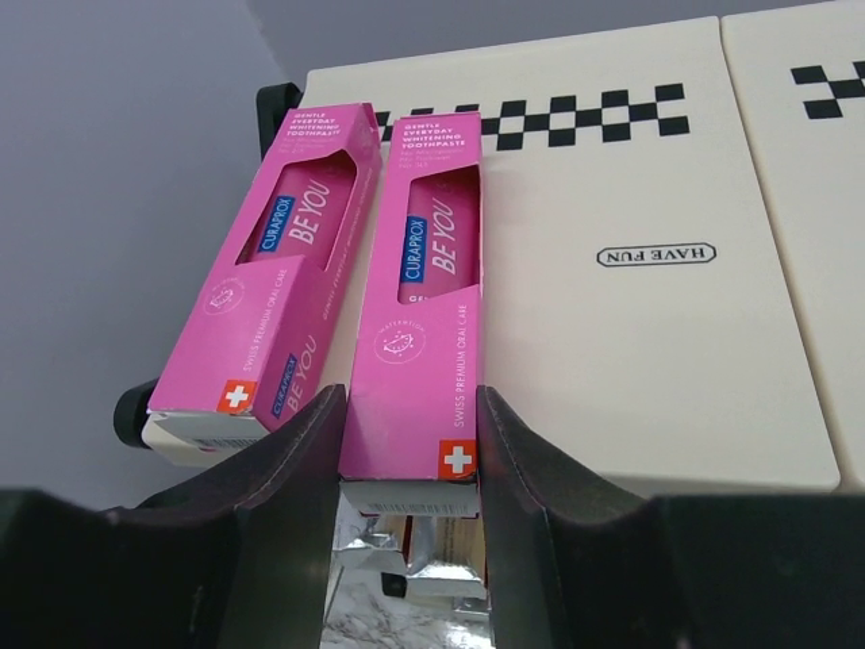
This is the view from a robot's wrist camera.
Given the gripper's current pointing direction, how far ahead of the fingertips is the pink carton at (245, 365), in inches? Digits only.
0.6
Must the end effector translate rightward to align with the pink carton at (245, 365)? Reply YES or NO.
NO
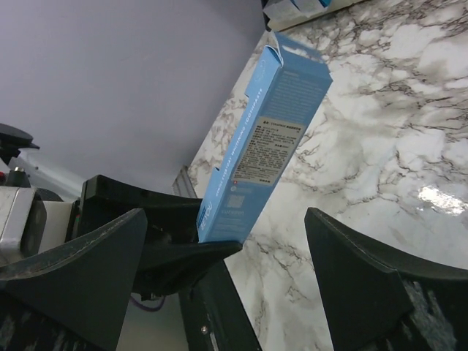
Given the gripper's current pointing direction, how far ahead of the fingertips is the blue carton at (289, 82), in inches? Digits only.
2.4
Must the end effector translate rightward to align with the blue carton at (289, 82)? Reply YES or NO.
YES
